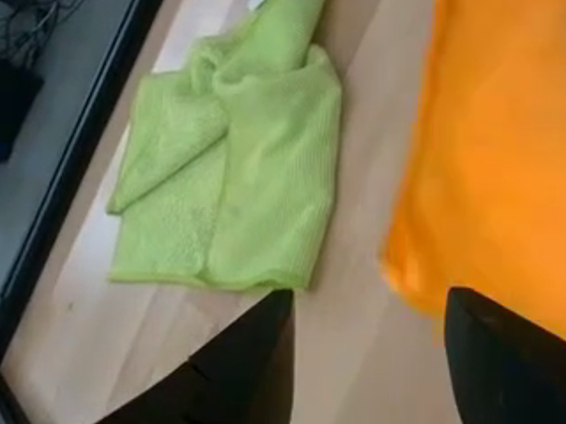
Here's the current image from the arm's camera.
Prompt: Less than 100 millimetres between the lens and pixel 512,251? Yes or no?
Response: no

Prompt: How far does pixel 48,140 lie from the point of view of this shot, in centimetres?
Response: 266.7 centimetres or so.

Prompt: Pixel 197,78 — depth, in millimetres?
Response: That's 407 millimetres.

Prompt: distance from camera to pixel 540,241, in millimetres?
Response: Approximately 236 millimetres.

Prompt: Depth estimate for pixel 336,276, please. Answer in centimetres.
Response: Its depth is about 30.8 centimetres.

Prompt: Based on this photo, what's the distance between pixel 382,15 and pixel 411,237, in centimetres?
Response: approx 14.3 centimetres

